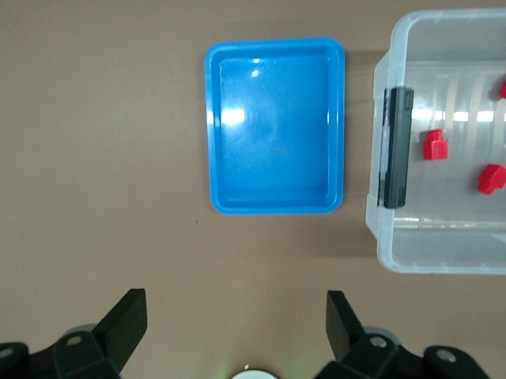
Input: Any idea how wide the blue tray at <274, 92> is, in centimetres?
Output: 26.5
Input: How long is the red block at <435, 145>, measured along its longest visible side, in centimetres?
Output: 5.7
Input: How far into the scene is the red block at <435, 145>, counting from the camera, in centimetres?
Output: 57.3
